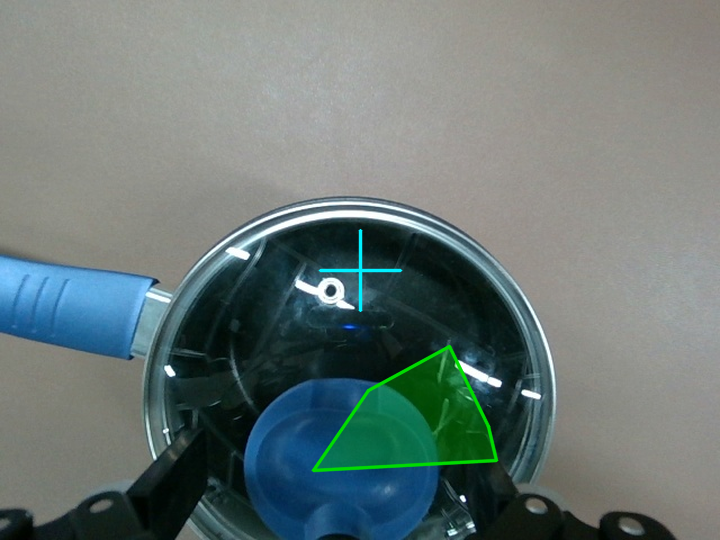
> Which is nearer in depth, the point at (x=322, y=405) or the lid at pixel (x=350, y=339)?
the point at (x=322, y=405)
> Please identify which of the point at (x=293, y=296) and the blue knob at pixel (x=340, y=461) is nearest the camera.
the blue knob at pixel (x=340, y=461)
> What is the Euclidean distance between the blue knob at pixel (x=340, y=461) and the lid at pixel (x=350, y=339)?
2.0 inches
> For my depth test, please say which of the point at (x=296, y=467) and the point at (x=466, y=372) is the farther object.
the point at (x=466, y=372)
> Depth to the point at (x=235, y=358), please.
6.9 inches
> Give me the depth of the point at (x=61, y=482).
10.9 inches
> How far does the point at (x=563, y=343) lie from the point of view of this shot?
10.5 inches
